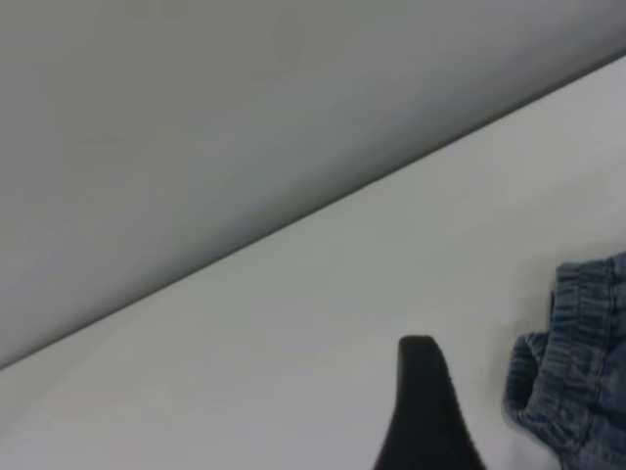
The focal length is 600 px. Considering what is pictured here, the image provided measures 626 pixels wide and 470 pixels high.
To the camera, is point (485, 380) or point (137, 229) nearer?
point (485, 380)

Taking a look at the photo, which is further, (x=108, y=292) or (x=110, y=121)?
(x=108, y=292)

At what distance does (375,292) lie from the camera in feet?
1.634

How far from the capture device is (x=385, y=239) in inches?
20.57

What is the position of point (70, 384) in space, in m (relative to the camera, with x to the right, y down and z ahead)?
(-0.237, 0.136, 0.576)

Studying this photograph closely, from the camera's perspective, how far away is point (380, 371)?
0.463 metres

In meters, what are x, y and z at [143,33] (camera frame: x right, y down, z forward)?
(-0.122, -0.144, 0.419)

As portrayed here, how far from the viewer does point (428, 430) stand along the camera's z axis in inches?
3.58

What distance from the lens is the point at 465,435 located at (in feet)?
0.291

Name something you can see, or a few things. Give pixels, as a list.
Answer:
- waistband (577, 363)

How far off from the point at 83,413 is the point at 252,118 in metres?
0.309

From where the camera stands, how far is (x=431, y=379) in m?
0.105

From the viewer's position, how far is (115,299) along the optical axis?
2.166 feet

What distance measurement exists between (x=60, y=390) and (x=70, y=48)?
1.079ft

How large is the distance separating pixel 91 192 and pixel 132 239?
0.260 ft

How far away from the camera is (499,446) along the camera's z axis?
15.49 inches

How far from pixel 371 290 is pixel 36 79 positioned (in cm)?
29.6
